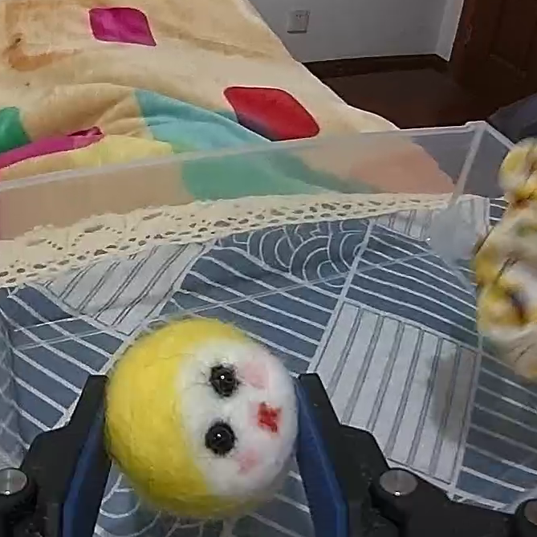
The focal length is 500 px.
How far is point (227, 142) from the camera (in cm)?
40.6
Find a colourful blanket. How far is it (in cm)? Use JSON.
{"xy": [146, 66], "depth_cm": 51.7}
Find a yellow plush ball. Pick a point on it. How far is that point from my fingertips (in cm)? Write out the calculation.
Where the fingertips would meet: at (207, 394), depth ~ 13.1 cm
Yellow plush ball: at (199, 413), depth ~ 9.4 cm
Ahead = object depth - fingertip depth = 9.4 - 13.1 = -3.7 cm
Right of the fingertips ~ -0.1 cm
Down from the fingertips ~ -0.6 cm
Total distance = sqrt(ahead**2 + right**2 + down**2) = sqrt((-3.7)**2 + (-0.1)**2 + (-0.6)**2) = 3.7 cm
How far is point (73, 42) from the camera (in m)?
0.55
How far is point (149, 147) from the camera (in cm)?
31.4
